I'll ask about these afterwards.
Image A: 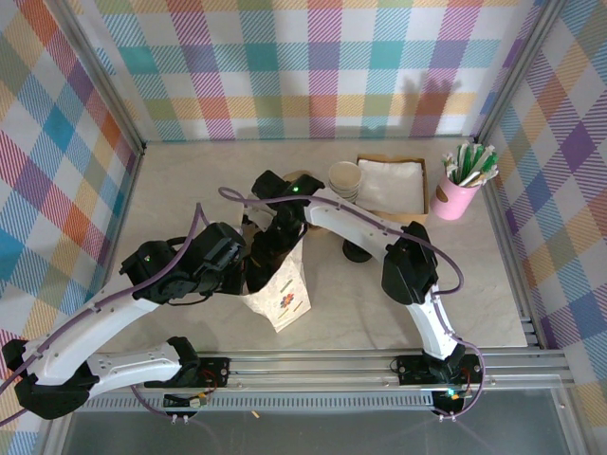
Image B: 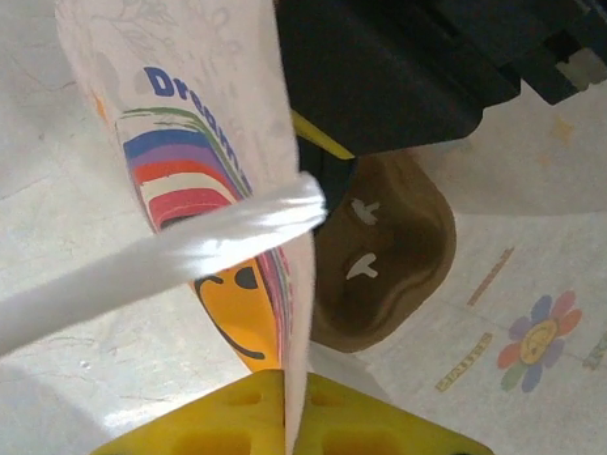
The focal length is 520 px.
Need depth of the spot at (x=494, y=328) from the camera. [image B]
347 mm

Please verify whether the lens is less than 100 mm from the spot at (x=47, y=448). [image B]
No

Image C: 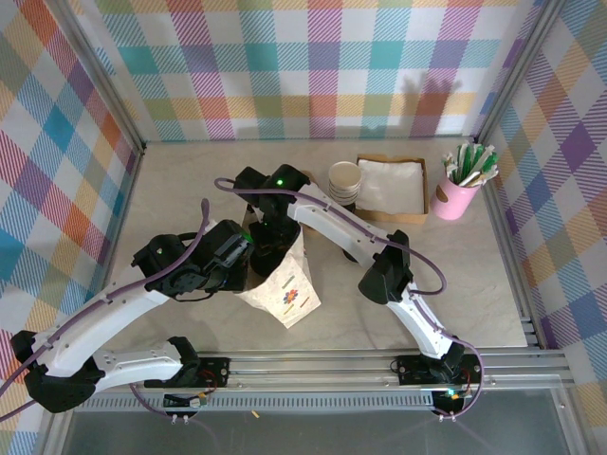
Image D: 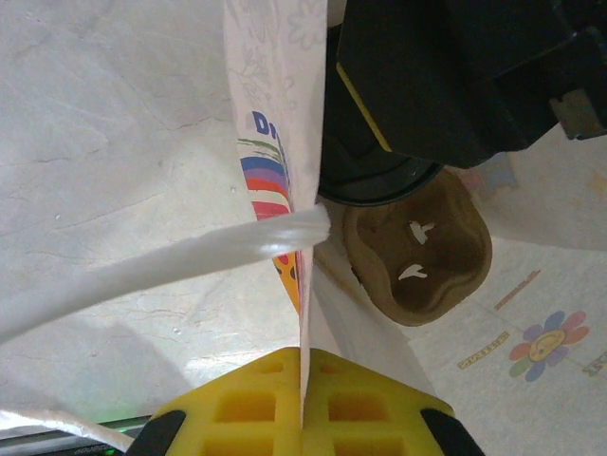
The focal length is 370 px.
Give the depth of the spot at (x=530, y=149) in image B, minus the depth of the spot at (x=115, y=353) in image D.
54 mm

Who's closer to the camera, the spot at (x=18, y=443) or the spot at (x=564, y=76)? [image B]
The spot at (x=564, y=76)

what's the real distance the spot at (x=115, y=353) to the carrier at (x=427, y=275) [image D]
254 mm

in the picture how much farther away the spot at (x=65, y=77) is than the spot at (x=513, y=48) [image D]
223 mm

